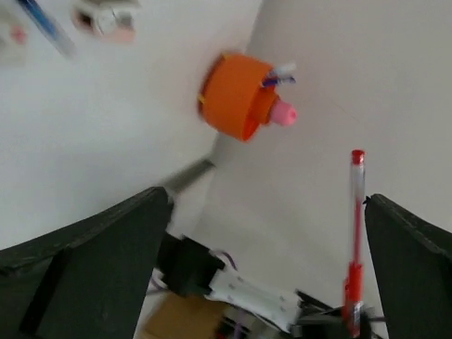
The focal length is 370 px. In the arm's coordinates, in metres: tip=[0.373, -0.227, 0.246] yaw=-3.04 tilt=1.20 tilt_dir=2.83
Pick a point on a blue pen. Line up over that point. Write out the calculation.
Blue pen: pixel (38, 18)
Where the gripper would land: left of the picture
Error right in the picture ~ 0.071 m
Error up in the picture ~ -0.083 m
Picture right, in the arm's axes = (cos(yaw), sin(yaw)) = (cos(-3.04), sin(-3.04)) = (-0.995, -0.101)
Picture up, in the arm's axes = (-sin(yaw), cos(yaw)) = (0.101, -0.995)
Move = error right * picture right + error up * picture up = 0.071 * (-0.995, -0.101) + (-0.083) * (0.101, -0.995) = (-0.079, 0.075) m
Goal = tip + move = (0.373, -0.227) + (-0.079, 0.075) = (0.294, -0.152) m
Length of the move = sqrt((-0.079)**2 + 0.075**2) = 0.109 m
Already lined up (within 0.02 m)? 0.109 >= 0.02, so no
